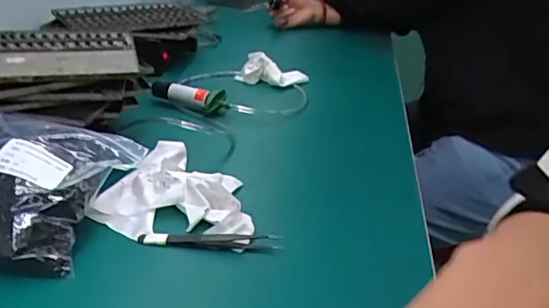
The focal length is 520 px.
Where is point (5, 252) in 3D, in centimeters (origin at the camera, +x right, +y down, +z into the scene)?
(-21.0, 7.7, 40.9)

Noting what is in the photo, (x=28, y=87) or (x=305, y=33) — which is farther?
(x=305, y=33)

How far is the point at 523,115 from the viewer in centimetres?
105.5

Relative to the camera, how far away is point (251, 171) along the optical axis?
2.725ft

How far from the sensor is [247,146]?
786 mm

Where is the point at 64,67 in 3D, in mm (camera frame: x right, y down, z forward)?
(-222, -92, 555)

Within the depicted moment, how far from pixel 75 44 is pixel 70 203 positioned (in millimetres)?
267

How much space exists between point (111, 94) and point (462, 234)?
0.70 m

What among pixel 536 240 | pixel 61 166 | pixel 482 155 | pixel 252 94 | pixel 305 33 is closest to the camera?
pixel 536 240

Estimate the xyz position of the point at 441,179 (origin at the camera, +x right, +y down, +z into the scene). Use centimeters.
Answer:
(29.5, 4.5, 92.7)

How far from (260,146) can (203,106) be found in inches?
4.51

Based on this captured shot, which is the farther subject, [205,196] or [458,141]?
[458,141]

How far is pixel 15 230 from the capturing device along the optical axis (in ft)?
1.34

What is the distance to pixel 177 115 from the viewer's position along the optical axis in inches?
29.16

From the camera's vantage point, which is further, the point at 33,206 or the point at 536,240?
the point at 33,206

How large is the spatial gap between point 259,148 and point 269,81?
117mm

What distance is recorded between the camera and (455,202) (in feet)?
3.02

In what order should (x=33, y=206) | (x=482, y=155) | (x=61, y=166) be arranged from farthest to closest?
(x=482, y=155), (x=61, y=166), (x=33, y=206)

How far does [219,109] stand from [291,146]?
0.13 meters

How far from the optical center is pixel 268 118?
0.73 metres

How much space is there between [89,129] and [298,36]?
782mm

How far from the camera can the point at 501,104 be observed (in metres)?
1.00

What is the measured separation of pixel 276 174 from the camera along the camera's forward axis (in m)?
0.83
